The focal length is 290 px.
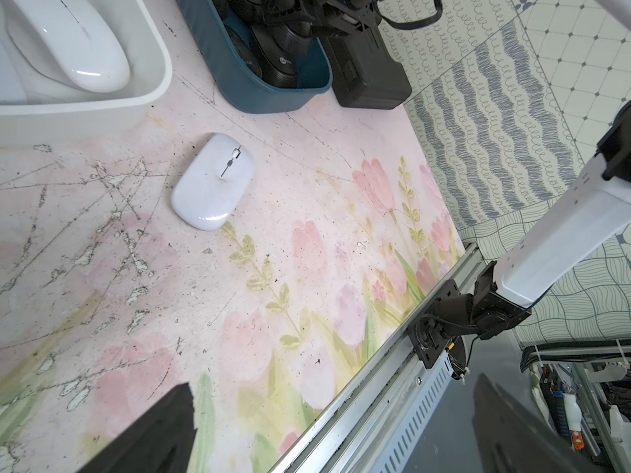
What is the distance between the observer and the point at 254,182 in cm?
36.2

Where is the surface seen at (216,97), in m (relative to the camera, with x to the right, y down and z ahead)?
(-0.118, -0.158, 0.364)

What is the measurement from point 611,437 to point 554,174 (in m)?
0.954

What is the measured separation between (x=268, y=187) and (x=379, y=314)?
0.235 m

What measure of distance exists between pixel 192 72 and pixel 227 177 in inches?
5.43

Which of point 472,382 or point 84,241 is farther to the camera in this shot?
point 472,382

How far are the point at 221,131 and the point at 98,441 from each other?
28.8cm

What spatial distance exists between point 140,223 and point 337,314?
24.0 cm

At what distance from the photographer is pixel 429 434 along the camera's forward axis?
420mm

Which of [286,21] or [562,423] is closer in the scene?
[286,21]

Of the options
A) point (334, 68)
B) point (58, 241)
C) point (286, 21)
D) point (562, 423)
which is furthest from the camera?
point (562, 423)

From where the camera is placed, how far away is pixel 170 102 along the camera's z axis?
0.325 metres

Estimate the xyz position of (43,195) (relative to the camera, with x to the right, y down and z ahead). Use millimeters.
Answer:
(-206, -29, 238)

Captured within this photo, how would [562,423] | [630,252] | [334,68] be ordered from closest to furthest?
[334,68]
[630,252]
[562,423]

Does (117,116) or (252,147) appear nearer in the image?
(117,116)

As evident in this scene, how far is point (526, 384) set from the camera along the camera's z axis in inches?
26.55

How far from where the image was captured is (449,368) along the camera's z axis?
1.654 ft

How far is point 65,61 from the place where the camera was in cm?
25.0

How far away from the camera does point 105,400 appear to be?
8.88 inches

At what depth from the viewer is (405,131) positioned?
26.07 inches

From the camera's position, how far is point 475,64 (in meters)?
0.633

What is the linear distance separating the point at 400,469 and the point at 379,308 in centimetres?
19.1

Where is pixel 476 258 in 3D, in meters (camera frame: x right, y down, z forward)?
(0.412, 0.053, 0.719)
